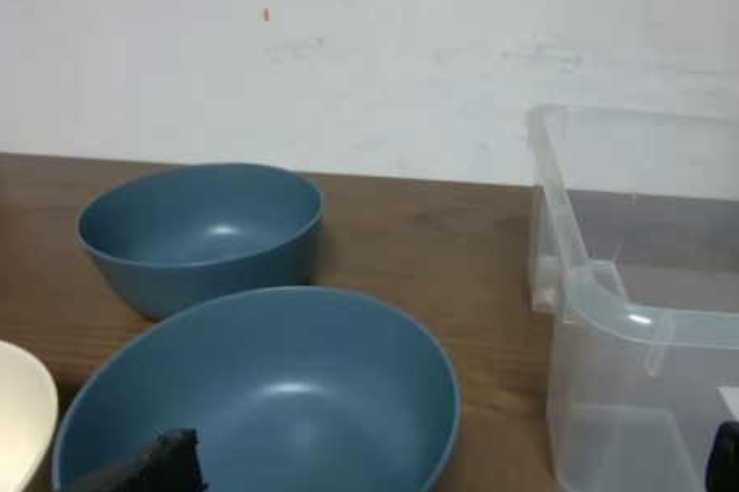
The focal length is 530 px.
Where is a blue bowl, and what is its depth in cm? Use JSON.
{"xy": [199, 233], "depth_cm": 46.1}
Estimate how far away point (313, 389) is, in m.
0.32
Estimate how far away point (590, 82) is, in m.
0.55
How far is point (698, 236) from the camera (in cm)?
44.8
